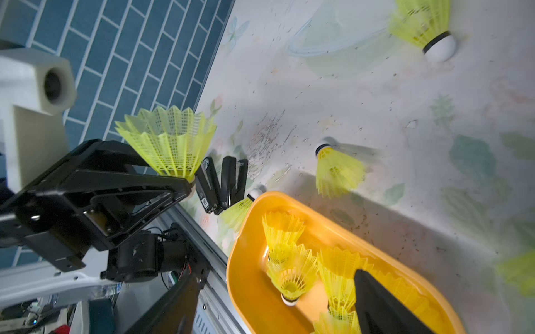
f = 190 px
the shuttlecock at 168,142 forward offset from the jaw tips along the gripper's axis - 0.067 metres
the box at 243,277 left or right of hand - left
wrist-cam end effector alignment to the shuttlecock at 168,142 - left: 0.074 metres / up: 0.045 metres
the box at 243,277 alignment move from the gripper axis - left: 0.040 metres / down: 0.181 metres
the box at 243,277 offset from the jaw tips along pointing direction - 0.132 metres
